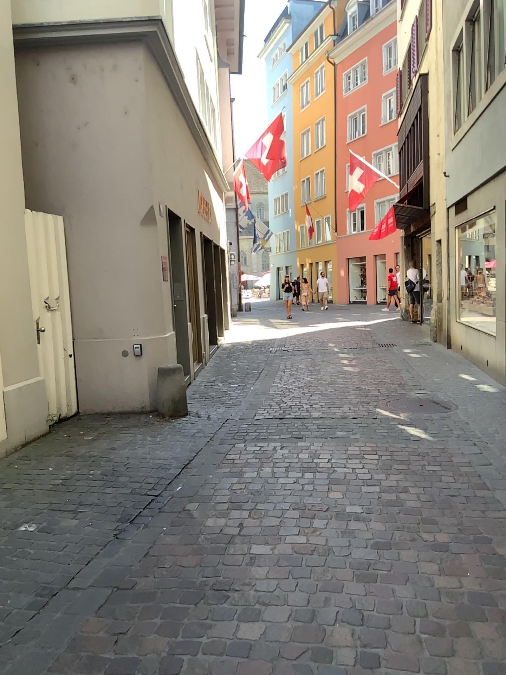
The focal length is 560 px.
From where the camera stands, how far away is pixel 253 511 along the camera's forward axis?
3.39m

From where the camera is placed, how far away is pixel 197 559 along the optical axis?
2840mm

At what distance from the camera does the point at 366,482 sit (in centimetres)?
382

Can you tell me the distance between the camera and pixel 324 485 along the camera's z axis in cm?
379

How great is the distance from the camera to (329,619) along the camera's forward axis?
2273mm

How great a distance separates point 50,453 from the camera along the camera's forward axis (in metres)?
4.70

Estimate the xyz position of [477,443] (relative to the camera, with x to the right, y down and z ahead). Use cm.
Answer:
(183, 88, 461)

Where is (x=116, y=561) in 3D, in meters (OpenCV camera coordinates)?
(-0.70, 1.15, 2.87)

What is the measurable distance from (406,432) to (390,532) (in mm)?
2004

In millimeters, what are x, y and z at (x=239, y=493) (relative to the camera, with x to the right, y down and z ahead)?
(-94, 1037, 3707)

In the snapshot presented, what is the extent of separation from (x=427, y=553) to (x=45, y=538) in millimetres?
2067

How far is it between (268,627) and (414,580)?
29.3 inches

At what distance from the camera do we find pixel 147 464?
14.4 ft

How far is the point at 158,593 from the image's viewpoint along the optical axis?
255 centimetres

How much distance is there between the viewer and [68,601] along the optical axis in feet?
8.30
